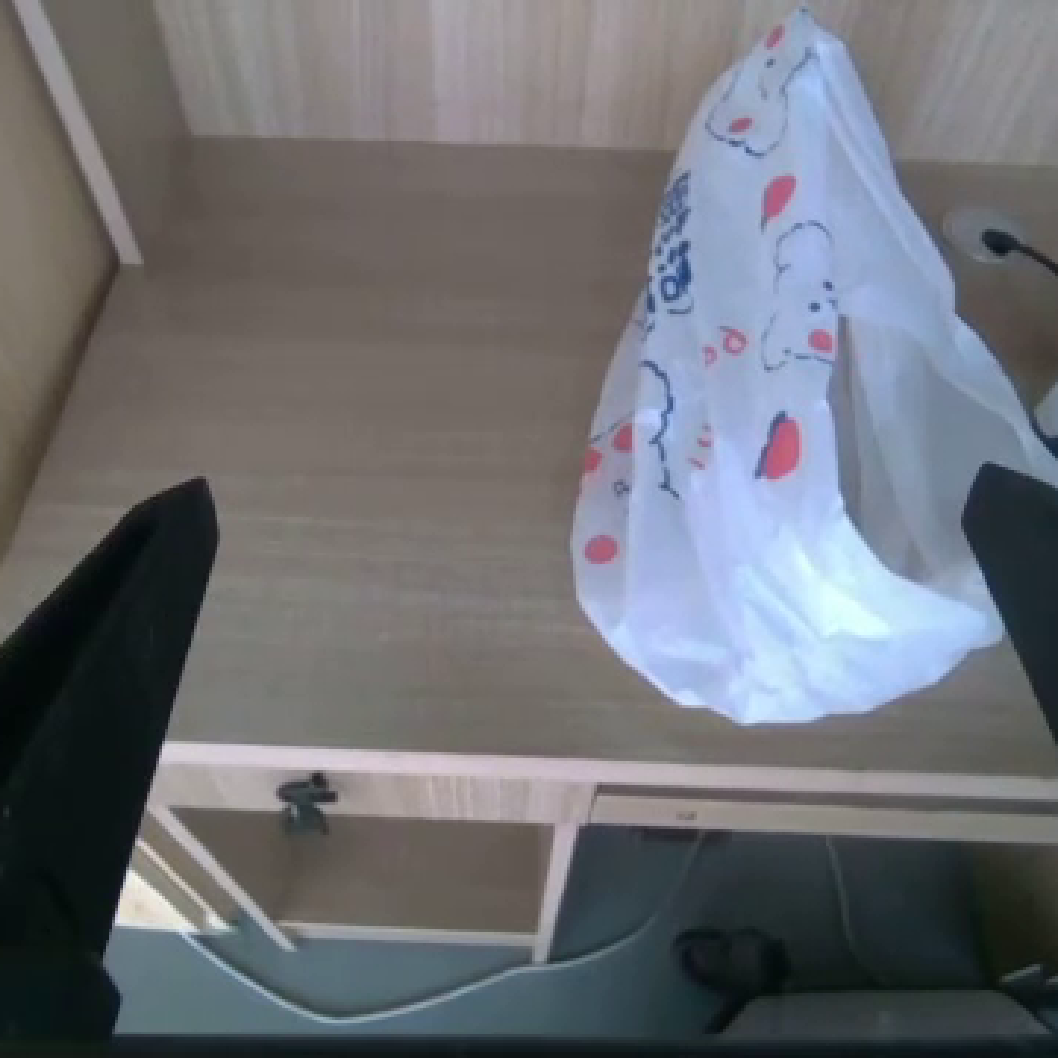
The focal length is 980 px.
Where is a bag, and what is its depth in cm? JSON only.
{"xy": [806, 386], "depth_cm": 40.3}
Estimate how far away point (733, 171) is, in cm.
50.4
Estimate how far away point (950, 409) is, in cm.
52.9
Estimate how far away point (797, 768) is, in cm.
46.0
